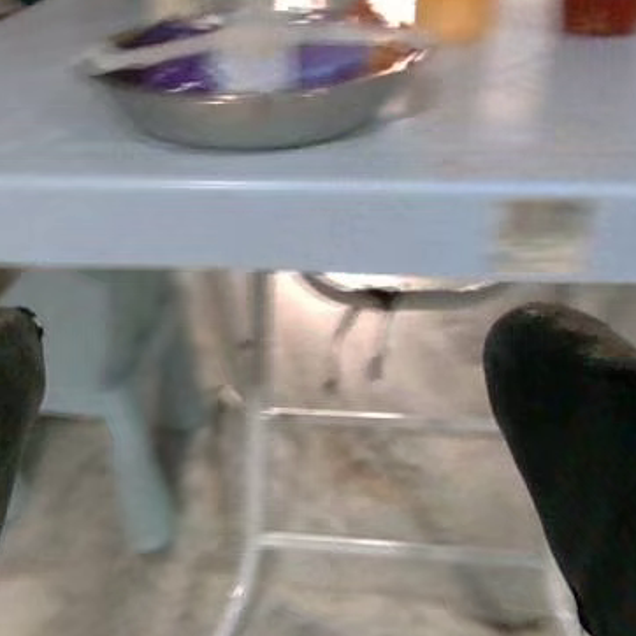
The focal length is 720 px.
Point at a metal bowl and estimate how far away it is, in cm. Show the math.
Position in the image: (294, 116)
Edge pixels: (128, 116), (393, 95)
Apparent size = sqrt((393 - 128)**2 + (116 - 95)**2) = 266 px
True size ~ 11.4 cm
Depth = focal length * true size / apparent size = 720 * 11.4 / 266 = 30.9 cm
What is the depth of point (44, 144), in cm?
33.4
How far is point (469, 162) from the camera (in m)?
0.285
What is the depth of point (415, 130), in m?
0.320
